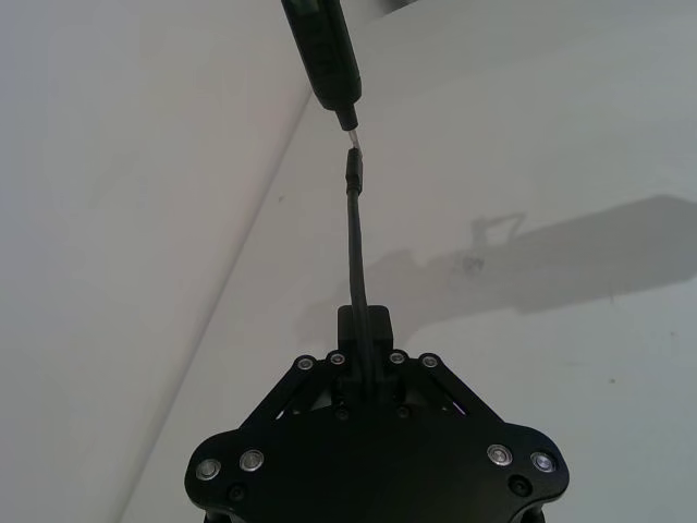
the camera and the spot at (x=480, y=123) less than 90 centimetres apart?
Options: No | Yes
Yes

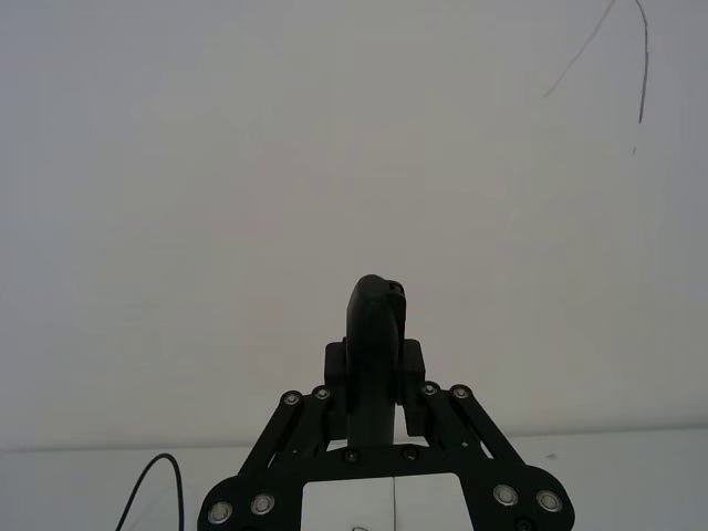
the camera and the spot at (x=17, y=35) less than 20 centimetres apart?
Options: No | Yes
No

